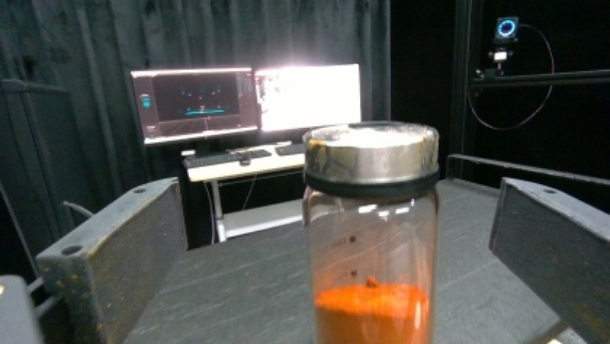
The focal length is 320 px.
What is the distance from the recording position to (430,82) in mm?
1387

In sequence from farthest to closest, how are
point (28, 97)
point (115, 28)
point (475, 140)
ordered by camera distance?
point (115, 28), point (475, 140), point (28, 97)

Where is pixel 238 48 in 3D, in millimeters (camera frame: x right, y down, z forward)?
(-403, -752, 1918)

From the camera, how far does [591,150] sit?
954 millimetres

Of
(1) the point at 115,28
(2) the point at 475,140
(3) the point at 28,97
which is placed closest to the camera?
(3) the point at 28,97

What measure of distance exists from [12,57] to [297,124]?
5.006 ft

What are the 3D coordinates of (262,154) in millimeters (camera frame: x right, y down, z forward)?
(-213, -87, 1575)

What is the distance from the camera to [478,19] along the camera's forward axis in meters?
1.186

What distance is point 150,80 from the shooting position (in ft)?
4.939

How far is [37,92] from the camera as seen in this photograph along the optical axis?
1.107m

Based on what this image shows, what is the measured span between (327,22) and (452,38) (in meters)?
1.010

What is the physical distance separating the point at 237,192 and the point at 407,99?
1.002 metres

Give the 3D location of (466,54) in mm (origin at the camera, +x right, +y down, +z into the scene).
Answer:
(619, -450, 1200)

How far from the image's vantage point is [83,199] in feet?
4.721

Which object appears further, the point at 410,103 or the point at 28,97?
the point at 410,103

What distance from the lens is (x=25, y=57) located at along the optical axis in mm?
1657

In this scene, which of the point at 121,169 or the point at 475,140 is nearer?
the point at 475,140

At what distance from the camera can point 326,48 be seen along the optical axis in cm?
207.6

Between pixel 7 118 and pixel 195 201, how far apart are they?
0.937 metres

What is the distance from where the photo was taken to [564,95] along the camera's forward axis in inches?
39.04

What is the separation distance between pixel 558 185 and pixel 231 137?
1483 mm

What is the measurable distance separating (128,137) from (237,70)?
0.721 m

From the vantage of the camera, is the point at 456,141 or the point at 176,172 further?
the point at 176,172
